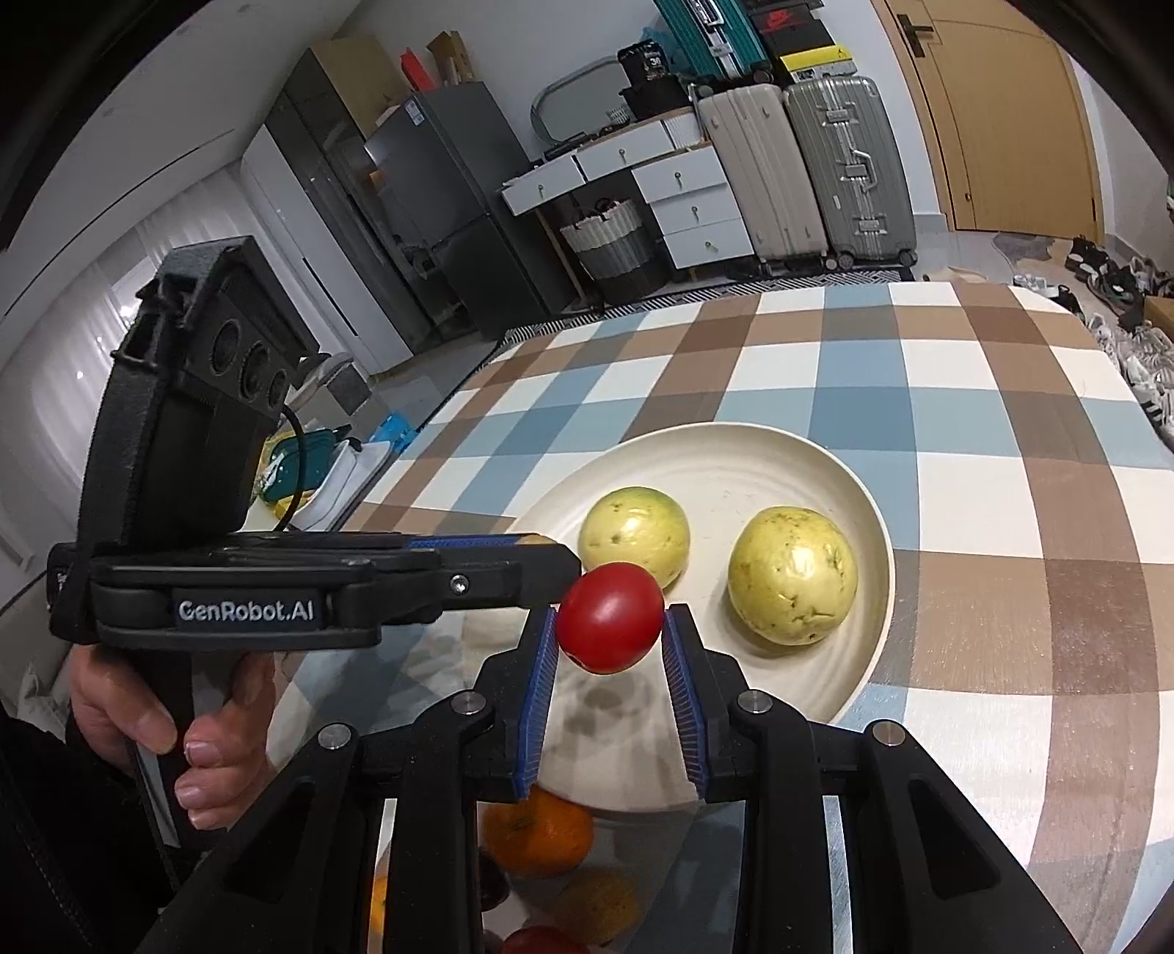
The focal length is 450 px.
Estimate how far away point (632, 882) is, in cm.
12.1
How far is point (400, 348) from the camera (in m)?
3.178
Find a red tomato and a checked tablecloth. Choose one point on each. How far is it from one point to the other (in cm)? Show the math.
Red tomato: at (611, 616), depth ~ 11.1 cm
Checked tablecloth: at (990, 412), depth ~ 19.1 cm
Gap in the image plane ~ 24.1 cm
Depth gap = 19.1 - 11.1 = 8.0 cm
Distance = sqrt(gap in the image plane**2 + depth gap**2) = sqrt(24.1**2 + 8.0**2) = 25.4 cm
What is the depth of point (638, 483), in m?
0.261
